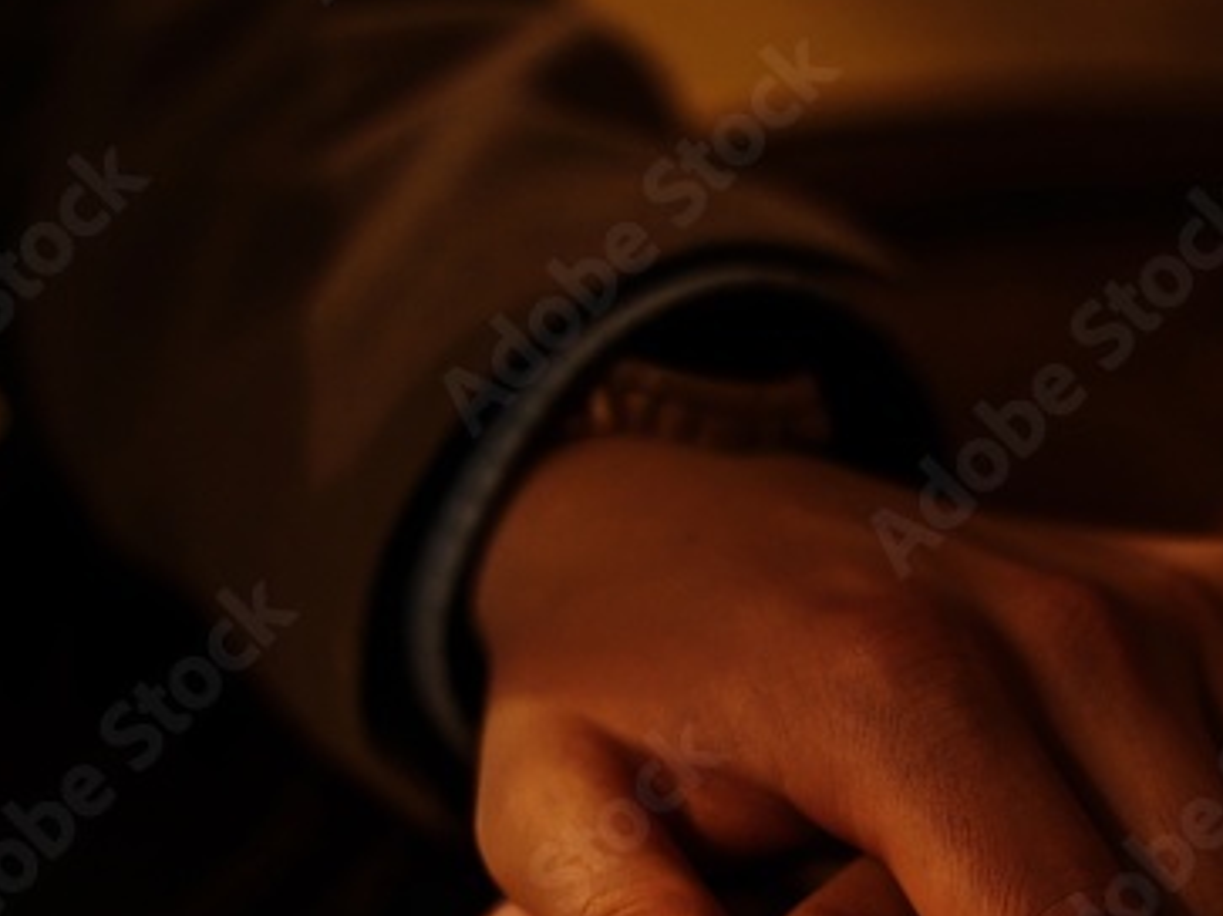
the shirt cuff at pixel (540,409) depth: 50.3 centimetres.
